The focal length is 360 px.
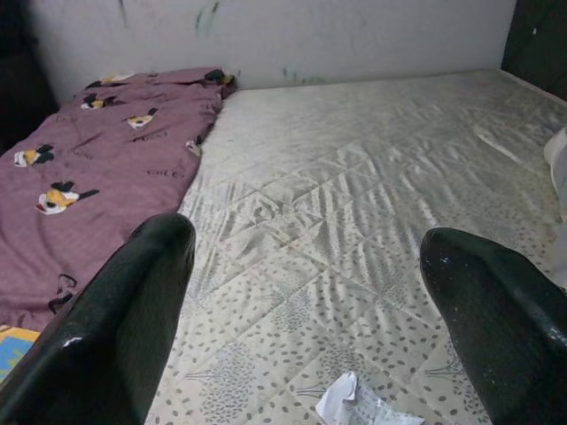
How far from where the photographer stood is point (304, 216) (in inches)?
28.32

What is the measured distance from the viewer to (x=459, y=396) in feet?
1.344

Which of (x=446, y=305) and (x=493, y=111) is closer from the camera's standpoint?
(x=446, y=305)

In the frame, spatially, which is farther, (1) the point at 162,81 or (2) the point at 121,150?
(1) the point at 162,81

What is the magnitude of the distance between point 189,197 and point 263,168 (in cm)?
19.7

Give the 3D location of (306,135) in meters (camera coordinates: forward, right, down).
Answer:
(1.036, 0.063, -0.220)

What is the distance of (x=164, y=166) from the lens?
2.952 ft

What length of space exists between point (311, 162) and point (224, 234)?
32.3 cm

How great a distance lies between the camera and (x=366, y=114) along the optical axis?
113.6cm

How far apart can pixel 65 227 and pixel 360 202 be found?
0.602 meters

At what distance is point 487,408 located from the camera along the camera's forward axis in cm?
7.2

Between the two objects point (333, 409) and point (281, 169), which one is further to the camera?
point (281, 169)

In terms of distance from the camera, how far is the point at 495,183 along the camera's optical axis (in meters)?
0.764

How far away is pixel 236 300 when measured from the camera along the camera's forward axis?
0.556 meters

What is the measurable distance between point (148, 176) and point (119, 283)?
858mm

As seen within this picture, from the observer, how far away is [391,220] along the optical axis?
0.688m

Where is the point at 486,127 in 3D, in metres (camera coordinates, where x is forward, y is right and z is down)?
(0.987, 0.557, -0.233)
